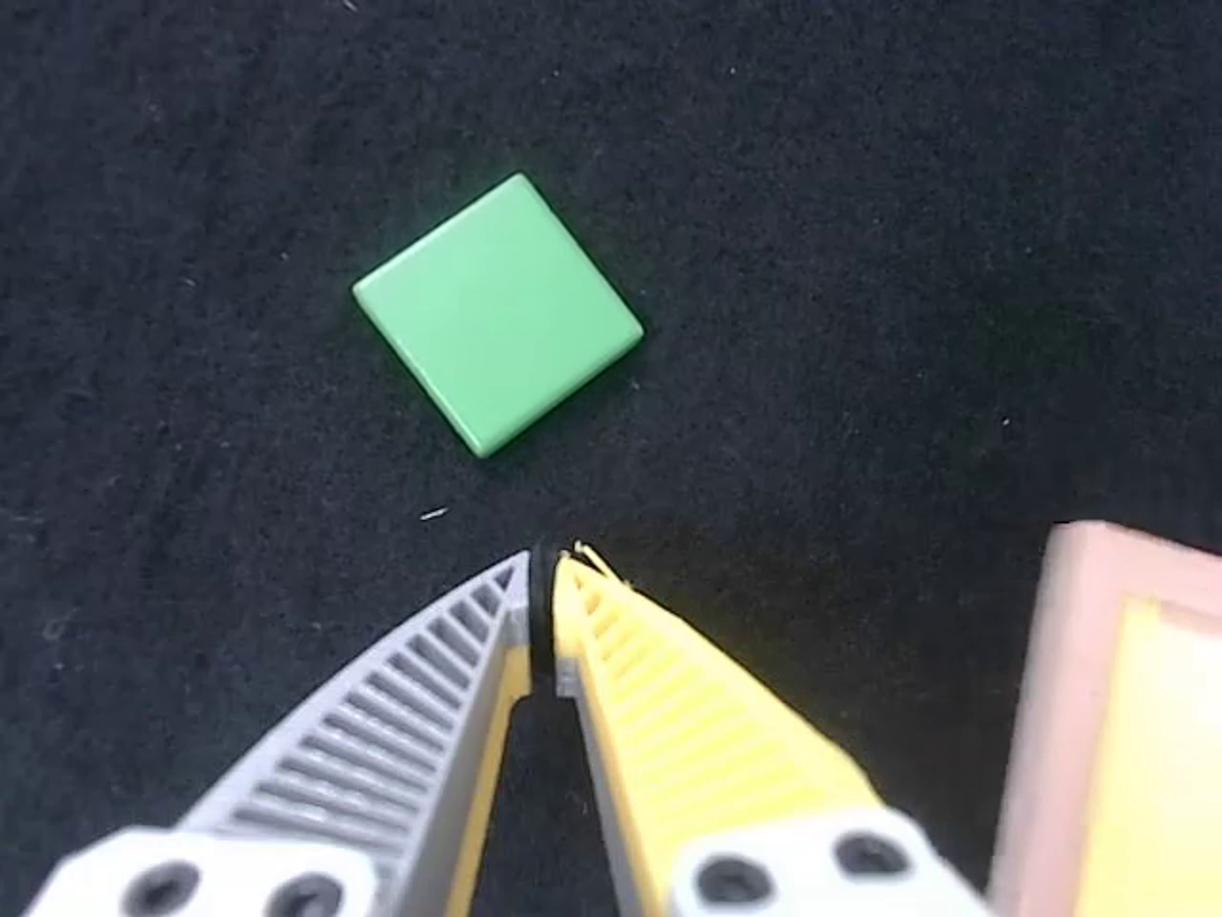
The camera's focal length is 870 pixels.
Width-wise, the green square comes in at 3.5 cm.
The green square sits 14.4 cm from the camera.
